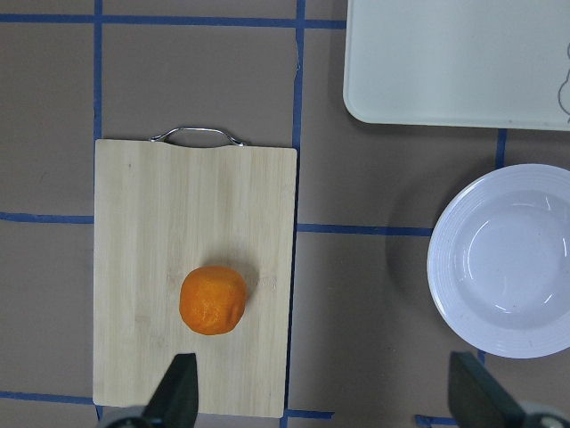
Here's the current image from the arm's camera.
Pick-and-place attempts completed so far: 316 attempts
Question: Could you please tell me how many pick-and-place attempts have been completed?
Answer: 316 attempts

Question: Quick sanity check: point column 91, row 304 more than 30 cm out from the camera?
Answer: yes

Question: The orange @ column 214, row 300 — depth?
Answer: Estimated at 43.0 cm.

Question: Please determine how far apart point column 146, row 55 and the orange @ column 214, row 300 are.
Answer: Around 29.6 cm, point to point.

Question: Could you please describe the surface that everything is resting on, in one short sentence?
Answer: It is a flat grey surface crossed by a grid of dark blue lines.

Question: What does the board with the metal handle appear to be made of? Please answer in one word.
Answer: Wood

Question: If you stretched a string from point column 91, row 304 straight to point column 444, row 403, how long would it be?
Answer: Around 46.2 cm.

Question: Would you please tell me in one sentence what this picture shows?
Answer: The picture shows an orange round fruit on a pale board, with a white plate and part of a white tray to the right, and dark gripper tips at the bottom edge.

